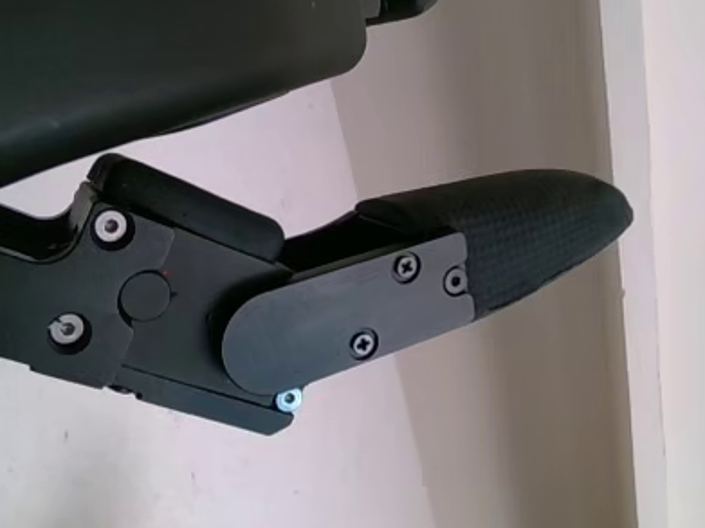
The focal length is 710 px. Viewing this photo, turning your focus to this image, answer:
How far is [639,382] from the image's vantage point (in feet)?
1.658

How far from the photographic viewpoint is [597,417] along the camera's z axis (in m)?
0.566

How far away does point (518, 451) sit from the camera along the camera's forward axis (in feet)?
1.960

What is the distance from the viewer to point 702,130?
44.6 centimetres

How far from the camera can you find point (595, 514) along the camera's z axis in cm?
61.4

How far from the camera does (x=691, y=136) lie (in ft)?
1.468

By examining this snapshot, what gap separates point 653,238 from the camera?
0.475 meters

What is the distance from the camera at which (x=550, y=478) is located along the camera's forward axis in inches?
23.82

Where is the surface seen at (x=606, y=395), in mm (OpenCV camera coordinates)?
(191, 99, 553)

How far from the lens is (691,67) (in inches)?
16.97

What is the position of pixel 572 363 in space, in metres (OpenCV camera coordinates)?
(0.165, 0.074, 0.551)
